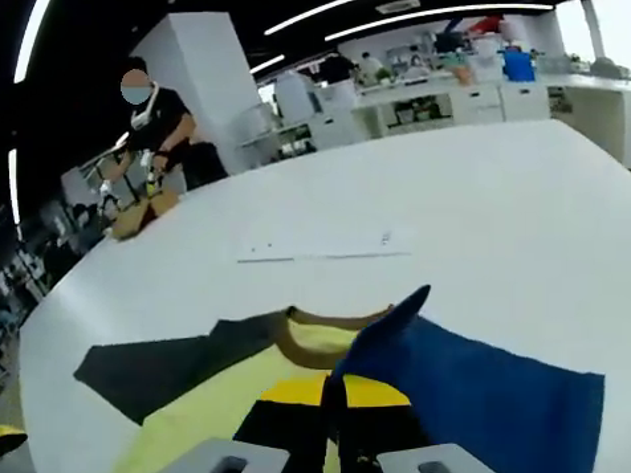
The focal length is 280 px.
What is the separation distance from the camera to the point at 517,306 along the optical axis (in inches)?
7.64

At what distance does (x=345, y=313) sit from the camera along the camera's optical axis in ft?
0.92

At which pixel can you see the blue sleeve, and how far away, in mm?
(487, 414), 135 mm

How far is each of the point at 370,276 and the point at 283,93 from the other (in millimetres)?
2340

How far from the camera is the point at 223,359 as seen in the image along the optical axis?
27.4cm

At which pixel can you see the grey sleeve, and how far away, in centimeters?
(169,367), 29.0 centimeters

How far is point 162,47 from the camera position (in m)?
2.22

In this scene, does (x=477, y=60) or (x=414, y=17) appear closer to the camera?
(x=477, y=60)

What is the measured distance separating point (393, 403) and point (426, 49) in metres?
6.04

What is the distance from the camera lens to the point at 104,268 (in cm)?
83.6

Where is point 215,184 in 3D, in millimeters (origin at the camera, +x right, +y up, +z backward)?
(-447, 232, -1189)

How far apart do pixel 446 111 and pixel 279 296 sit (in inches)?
178.34

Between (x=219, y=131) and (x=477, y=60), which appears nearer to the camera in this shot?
(x=477, y=60)

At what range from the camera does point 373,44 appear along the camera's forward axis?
485.7 cm

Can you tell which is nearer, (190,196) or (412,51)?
(190,196)

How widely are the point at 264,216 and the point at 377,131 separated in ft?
7.67

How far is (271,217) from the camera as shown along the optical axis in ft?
1.88

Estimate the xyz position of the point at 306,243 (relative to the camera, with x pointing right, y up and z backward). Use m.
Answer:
(-0.013, -0.010, -0.430)

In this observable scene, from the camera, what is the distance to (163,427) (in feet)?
0.69
